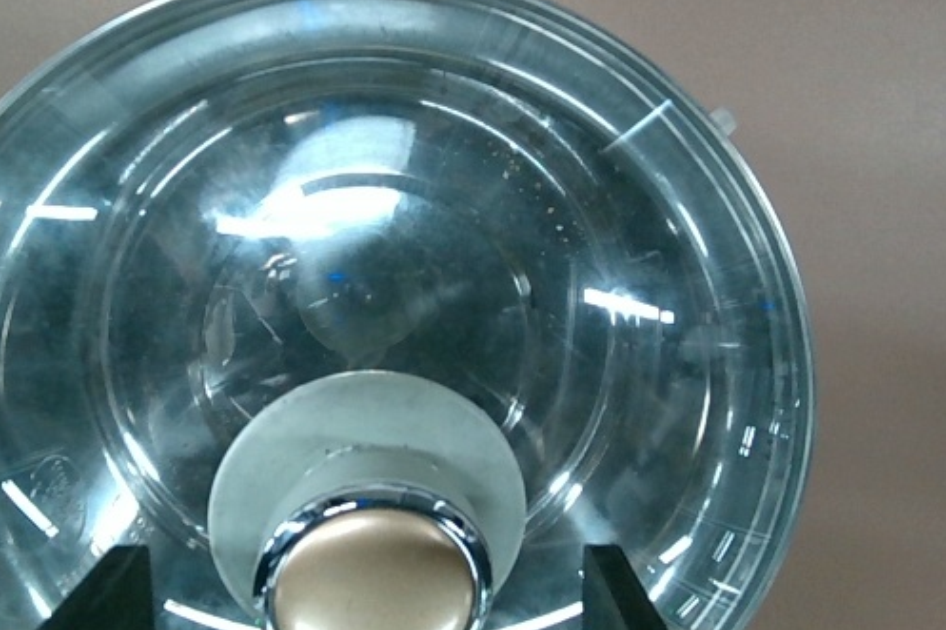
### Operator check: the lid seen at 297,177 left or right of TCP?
left

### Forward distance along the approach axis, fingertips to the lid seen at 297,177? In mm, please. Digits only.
59

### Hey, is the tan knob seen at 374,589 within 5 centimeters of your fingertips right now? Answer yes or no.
Yes

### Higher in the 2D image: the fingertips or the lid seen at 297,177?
The lid seen at 297,177

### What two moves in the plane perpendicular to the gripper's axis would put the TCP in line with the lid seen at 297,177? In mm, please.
left 24, up 88

